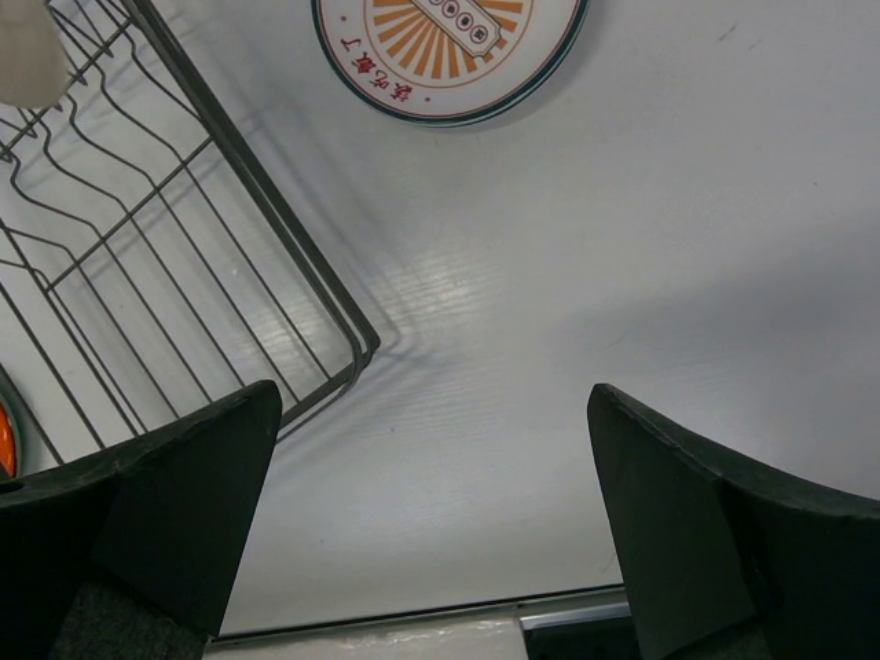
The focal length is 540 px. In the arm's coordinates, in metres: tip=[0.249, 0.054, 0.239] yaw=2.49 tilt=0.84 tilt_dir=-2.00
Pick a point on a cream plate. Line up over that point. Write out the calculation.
Cream plate: pixel (442, 62)
Where the gripper would land: (525, 337)
Gap right in the image ≈ -0.054 m
Gap up in the image ≈ 0.179 m
Image right, in the arm's axes = (cos(yaw), sin(yaw)) = (cos(2.49), sin(2.49)) = (-0.795, 0.606)
Image up, in the arm's axes = (-sin(yaw), cos(yaw)) = (-0.606, -0.795)
Move = gap right * image right + gap up * image up = -0.054 * (-0.795, 0.606) + 0.179 * (-0.606, -0.795) = (-0.066, -0.175) m
Target = tip + move = (0.249, 0.054) + (-0.066, -0.175) = (0.183, -0.121) m
Distance to move = sqrt((-0.066)^2 + (-0.175)^2) = 0.187 m
Lined up to begin with (within 0.02 m)? 0.187 >= 0.02, so no
